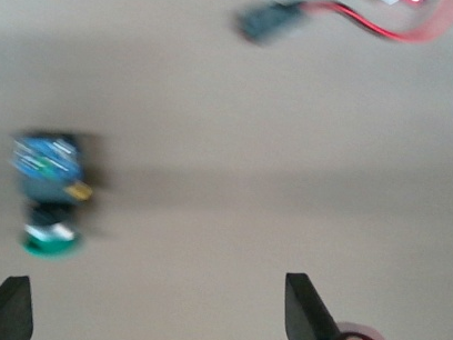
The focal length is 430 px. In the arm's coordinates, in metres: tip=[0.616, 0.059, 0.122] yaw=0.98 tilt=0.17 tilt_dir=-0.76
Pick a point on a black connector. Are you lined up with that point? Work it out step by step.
Black connector: pixel (264, 21)
Where the gripper would land: (177, 165)
Error right in the picture ≈ 0.055 m
Error up in the picture ≈ 0.094 m
Picture right, in the arm's axes = (cos(yaw), sin(yaw)) = (cos(0.98), sin(0.98)) = (0.557, 0.830)
Picture up, in the arm's axes = (-sin(yaw), cos(yaw)) = (-0.830, 0.557)
Move = error right · picture right + error up · picture up = 0.055 · (0.557, 0.830) + 0.094 · (-0.830, 0.557) = (-0.047, 0.098) m
New position = tip + move = (0.616, 0.059) + (-0.047, 0.098) = (0.569, 0.157) m
Length of the move = √((-0.047)² + 0.098²) = 0.109 m
Lined up (within 0.02 m)? 0.109 ≥ 0.02, so no
